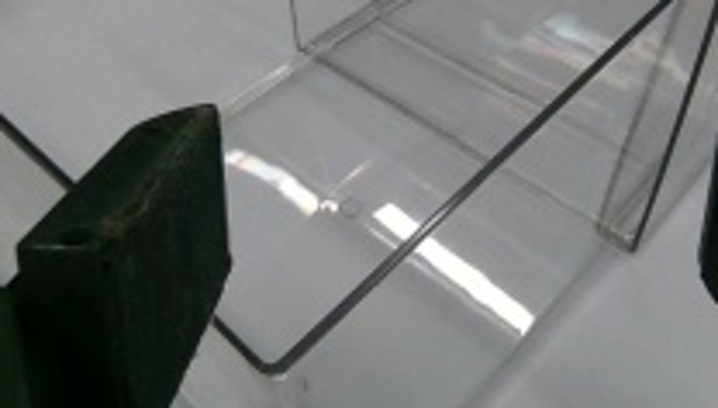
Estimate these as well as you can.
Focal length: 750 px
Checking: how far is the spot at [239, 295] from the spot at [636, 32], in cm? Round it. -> ~14 cm
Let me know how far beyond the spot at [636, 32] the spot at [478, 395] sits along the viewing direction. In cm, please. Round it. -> ~6 cm
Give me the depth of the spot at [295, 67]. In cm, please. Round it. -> ~30 cm
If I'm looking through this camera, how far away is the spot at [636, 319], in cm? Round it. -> ~22 cm
